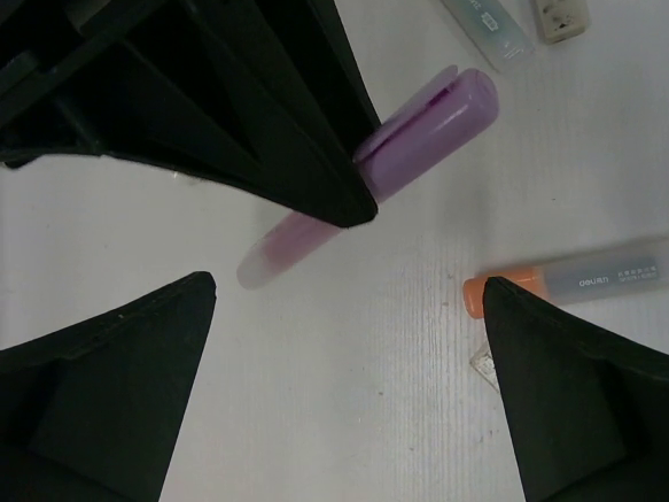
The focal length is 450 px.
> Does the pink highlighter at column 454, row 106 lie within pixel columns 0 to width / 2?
no
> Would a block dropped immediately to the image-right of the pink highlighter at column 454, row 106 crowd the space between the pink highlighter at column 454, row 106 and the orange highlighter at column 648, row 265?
yes
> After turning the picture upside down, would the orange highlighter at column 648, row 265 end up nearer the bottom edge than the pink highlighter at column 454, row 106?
no
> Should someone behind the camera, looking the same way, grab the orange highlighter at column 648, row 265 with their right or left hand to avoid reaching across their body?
right
